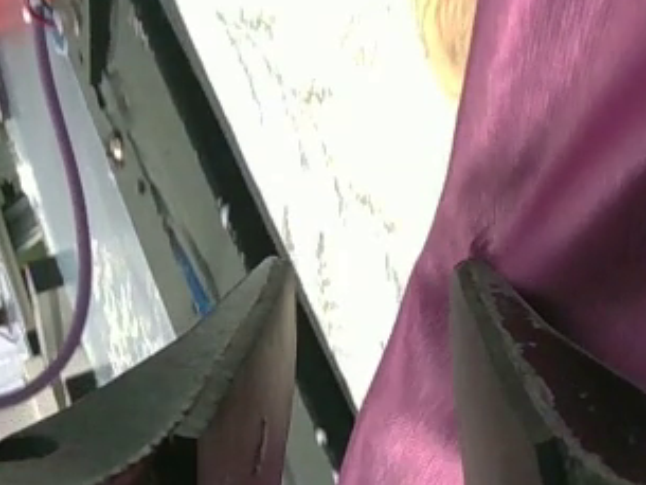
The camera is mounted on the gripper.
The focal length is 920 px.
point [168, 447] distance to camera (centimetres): 7.6
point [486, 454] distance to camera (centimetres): 10.4
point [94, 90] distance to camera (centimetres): 38.5
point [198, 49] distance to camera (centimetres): 26.1
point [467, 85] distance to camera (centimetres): 13.4
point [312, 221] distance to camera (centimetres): 21.8
